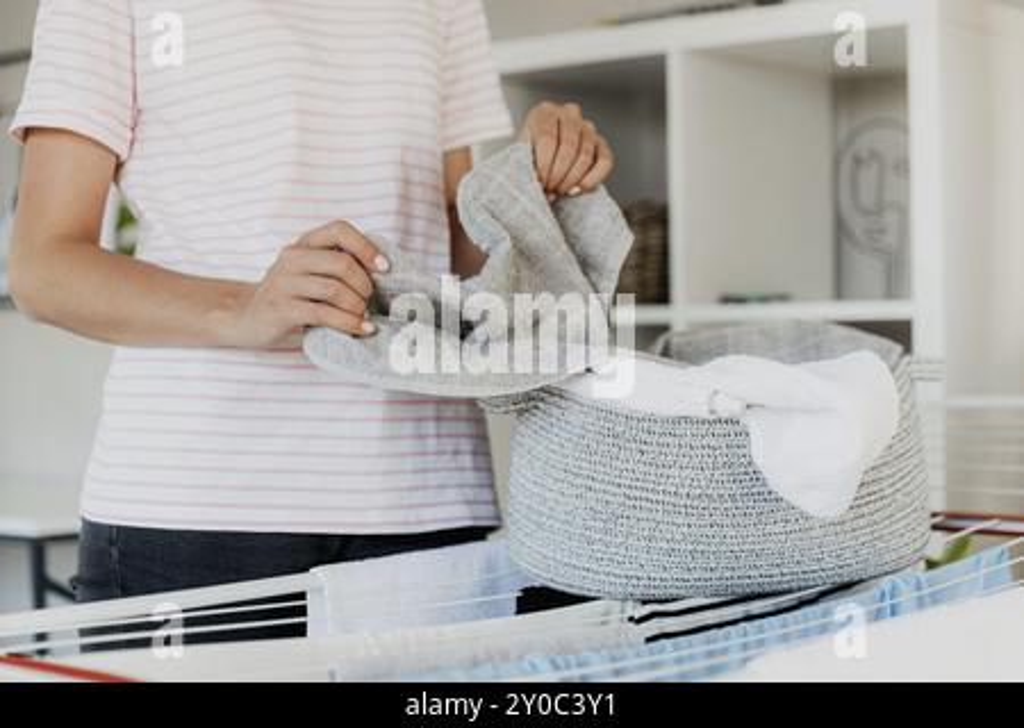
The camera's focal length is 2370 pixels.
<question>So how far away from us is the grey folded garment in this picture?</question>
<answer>2.02 metres.</answer>
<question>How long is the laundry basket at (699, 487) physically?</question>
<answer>My estimate is 0.33 metres.</answer>
